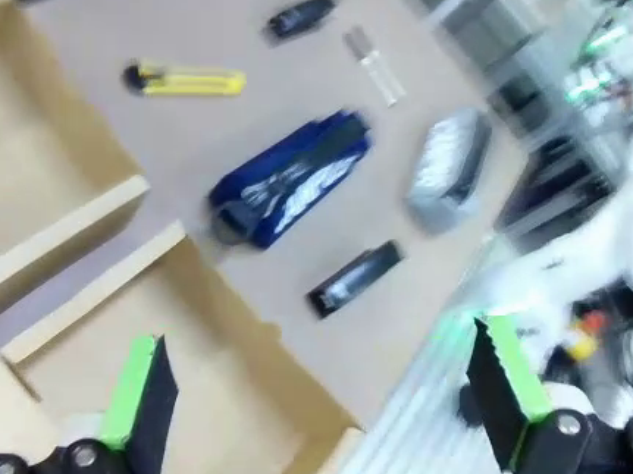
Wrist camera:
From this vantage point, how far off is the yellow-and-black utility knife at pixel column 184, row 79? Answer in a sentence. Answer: The range from the camera to the yellow-and-black utility knife at pixel column 184, row 79 is 0.585 metres.
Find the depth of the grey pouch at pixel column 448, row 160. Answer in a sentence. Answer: The grey pouch at pixel column 448, row 160 is at a depth of 0.761 metres.
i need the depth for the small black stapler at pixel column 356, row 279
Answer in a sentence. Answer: The small black stapler at pixel column 356, row 279 lies at roughly 0.578 metres from the camera.
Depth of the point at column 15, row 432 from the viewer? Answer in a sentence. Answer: The point at column 15, row 432 lies at roughly 0.293 metres from the camera.
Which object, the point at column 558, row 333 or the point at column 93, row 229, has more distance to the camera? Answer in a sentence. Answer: Between the point at column 558, row 333 and the point at column 93, row 229, the object deeper in the scene is the point at column 558, row 333.
